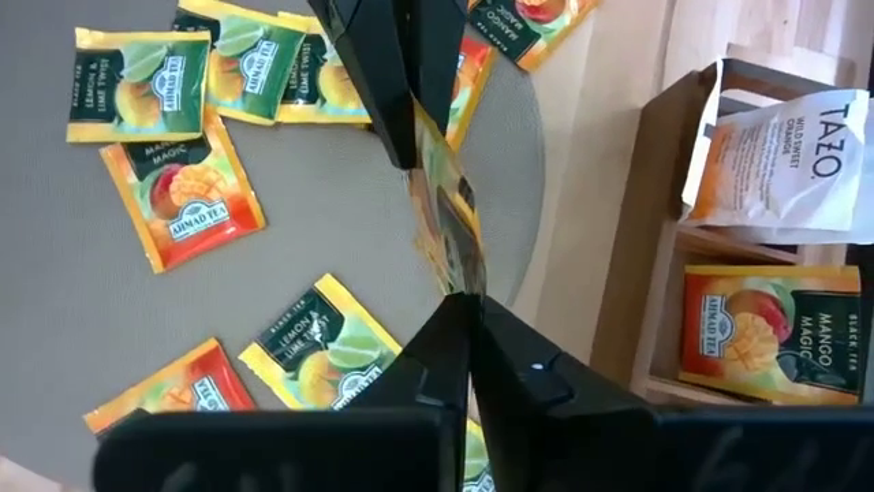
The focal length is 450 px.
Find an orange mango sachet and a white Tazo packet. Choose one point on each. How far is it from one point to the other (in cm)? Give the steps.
Orange mango sachet: pixel (758, 328), depth ≈ 21.7 cm
White Tazo packet: pixel (785, 152), depth ≈ 20.7 cm
Difference in the image plane ≈ 8.5 cm
Depth difference = 21.7 - 20.7 = 1.0 cm
Straight-line distance = √(difference in the image plane² + depth difference²) = √(8.5² + 1.0²) = 8.6 cm
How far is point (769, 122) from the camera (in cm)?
21.5
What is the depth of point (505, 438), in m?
0.078
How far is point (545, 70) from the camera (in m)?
0.270
